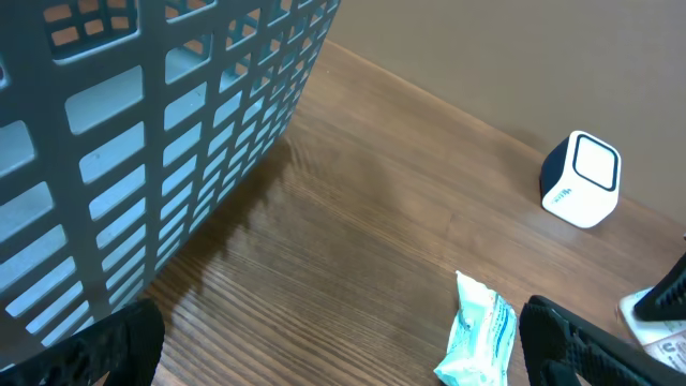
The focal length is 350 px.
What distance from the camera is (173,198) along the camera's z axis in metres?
0.19

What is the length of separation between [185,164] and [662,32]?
2.091ft

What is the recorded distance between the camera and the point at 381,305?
1.081 feet

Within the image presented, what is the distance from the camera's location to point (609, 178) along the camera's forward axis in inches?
19.84

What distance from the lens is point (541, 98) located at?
1.926 feet

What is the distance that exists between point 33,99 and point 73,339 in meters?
0.06

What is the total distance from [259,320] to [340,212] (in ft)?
0.48

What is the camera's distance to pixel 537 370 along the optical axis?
0.09 m

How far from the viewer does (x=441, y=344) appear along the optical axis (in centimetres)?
32.4

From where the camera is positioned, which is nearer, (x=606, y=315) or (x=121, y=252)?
(x=121, y=252)

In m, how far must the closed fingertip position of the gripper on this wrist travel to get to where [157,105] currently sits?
0.10

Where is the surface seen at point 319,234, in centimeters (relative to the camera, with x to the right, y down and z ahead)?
(-2.5, 4.2, 35.8)

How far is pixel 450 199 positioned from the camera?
1.524ft

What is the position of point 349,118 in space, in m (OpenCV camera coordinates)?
(0.008, -0.109, 0.508)

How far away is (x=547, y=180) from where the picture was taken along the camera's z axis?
53.9 centimetres

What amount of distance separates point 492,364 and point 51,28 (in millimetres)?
508

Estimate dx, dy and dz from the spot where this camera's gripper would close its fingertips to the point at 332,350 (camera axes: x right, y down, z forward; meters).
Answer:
(-0.009, 0.096, 0.192)

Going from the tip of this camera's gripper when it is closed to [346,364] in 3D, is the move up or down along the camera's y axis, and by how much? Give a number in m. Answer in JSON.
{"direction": "down", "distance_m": 0.106}

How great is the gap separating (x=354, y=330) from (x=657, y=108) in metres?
0.59

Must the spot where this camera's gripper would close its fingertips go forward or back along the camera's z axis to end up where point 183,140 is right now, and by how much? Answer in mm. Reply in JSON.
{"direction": "forward", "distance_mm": 67}

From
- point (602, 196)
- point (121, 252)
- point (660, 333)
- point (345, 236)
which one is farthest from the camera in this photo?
point (602, 196)

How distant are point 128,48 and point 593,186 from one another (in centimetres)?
57.3

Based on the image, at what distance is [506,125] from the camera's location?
639 millimetres

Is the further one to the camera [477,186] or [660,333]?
[477,186]

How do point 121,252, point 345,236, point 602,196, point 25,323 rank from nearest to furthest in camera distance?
1. point 25,323
2. point 121,252
3. point 345,236
4. point 602,196

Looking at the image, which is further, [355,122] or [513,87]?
[513,87]

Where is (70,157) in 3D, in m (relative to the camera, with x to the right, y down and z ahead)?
(-0.079, -0.011, 0.099)
